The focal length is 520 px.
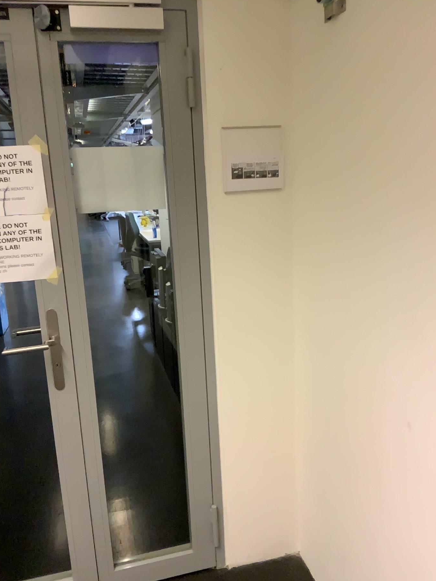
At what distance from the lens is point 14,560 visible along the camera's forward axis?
2.18m

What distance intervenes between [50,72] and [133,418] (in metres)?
2.31

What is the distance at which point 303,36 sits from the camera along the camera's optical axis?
5.22 ft

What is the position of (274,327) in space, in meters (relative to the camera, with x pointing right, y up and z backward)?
(0.21, -0.14, -1.91)

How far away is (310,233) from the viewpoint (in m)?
1.72

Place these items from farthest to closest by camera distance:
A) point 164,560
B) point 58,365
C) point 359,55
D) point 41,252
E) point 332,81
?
point 164,560 → point 58,365 → point 41,252 → point 332,81 → point 359,55

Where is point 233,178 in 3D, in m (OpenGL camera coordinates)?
(0.05, 0.38, -1.75)

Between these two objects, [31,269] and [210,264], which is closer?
[31,269]

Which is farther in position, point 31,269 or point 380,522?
point 31,269

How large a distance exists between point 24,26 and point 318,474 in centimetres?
176

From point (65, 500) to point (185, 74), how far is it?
152 cm

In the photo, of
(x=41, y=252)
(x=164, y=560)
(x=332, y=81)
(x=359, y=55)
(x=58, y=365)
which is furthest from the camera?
(x=164, y=560)

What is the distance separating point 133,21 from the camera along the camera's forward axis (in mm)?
1547

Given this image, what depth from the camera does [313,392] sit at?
1.86 meters

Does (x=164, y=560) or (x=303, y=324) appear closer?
(x=303, y=324)

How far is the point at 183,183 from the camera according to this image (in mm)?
1739

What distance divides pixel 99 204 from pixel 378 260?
2.99 feet

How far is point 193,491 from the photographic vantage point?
1989 mm

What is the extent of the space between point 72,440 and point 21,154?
3.21ft

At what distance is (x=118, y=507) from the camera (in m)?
2.45

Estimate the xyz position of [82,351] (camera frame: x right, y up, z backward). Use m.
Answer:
(-0.46, -0.21, -1.76)

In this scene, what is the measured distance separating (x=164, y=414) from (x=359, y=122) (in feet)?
8.32

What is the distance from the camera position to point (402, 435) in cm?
131
